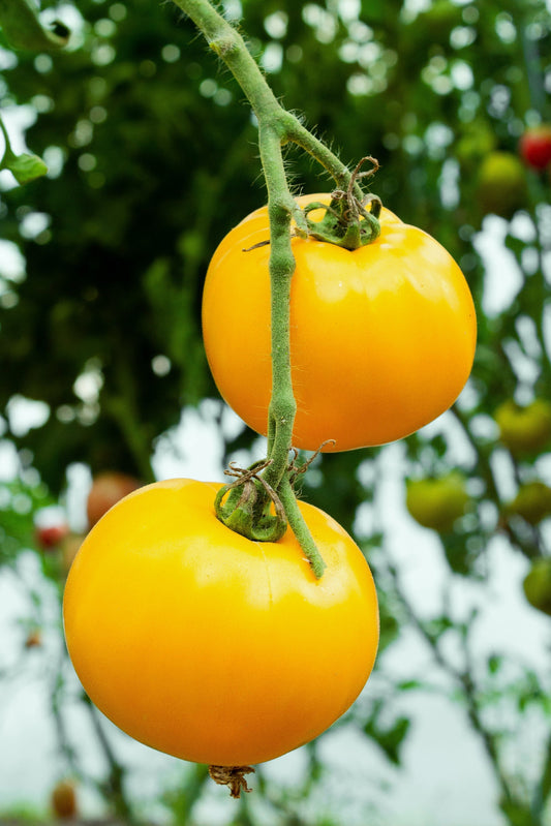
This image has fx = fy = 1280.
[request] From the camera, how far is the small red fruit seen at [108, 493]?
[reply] That's 96.4 cm.
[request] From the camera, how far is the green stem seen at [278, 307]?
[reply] That's 36.7 cm.
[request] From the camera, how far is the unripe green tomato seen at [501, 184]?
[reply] That's 114.4 cm.
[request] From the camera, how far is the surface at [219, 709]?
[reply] That's 37.0 cm.
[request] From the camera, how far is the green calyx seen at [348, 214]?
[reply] That's 40.5 cm.
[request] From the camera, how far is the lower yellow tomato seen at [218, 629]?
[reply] That's 36.6 cm.
